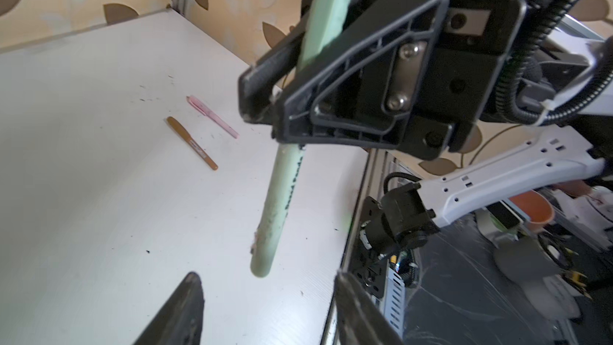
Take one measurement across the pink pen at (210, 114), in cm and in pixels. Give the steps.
Real size ≈ 14.1 cm
Edges: (187, 96), (238, 136)
Apparent size = √((238 − 187)² + (136 − 96)²) = 65 px
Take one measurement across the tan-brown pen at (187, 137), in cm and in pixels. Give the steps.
Real size ≈ 13.9 cm
Edges: (168, 117), (217, 168)
Apparent size = √((217 − 168)² + (168 − 117)²) = 71 px
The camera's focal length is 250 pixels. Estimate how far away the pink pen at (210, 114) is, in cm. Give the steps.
Depth = focal length × real size ÷ apparent size = 250 × 14.1 ÷ 65 = 54.2 cm
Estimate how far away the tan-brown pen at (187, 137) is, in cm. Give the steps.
Depth = focal length × real size ÷ apparent size = 250 × 13.9 ÷ 71 = 48.9 cm
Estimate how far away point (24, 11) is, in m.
0.464
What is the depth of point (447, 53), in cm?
10.5
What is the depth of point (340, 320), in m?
0.088
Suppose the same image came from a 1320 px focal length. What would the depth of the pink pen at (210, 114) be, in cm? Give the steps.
Depth = focal length × real size ÷ apparent size = 1320 × 14.1 ÷ 65 = 286.3 cm
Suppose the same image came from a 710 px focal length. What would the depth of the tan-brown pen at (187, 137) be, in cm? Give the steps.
Depth = focal length × real size ÷ apparent size = 710 × 13.9 ÷ 71 = 139.0 cm
